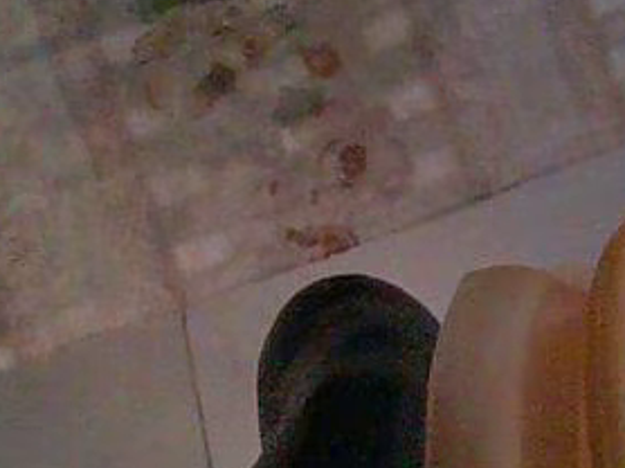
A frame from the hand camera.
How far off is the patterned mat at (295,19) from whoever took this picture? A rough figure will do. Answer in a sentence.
Its depth is about 69 cm.
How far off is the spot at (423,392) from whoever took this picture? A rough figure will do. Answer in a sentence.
Its depth is about 8 cm.
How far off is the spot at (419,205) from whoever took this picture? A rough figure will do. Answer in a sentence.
Its depth is about 66 cm.
